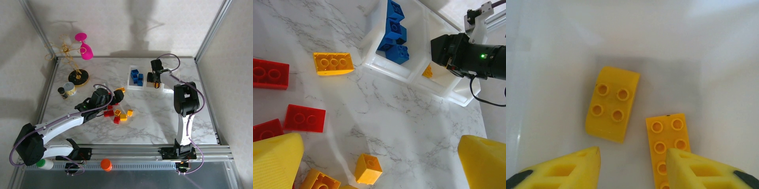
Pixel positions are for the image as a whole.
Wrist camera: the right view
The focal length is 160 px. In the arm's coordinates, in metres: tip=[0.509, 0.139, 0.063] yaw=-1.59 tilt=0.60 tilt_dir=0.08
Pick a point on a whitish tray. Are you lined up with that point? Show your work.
Whitish tray: at (545, 47)
Spot straight below the gripper: (637, 144)
Error right in the picture ≈ -0.090 m
Error up in the picture ≈ 0.092 m
Picture right, in the arm's axes = (cos(yaw), sin(yaw)) = (cos(-1.59), sin(-1.59)) = (-0.019, -1.000)
Picture up, in the arm's axes = (-sin(yaw), cos(yaw)) = (1.000, -0.019)
Move = error right × picture right + error up × picture up = -0.090 × (-0.019, -1.000) + 0.092 × (1.000, -0.019) = (0.094, 0.088) m
Target = tip + move = (0.509, 0.139) + (0.094, 0.088) = (0.603, 0.227) m
Distance to move = √(0.094² + 0.088²) = 0.129 m
Lined up (within 0.02 m)? 0.129 ≥ 0.02, so no
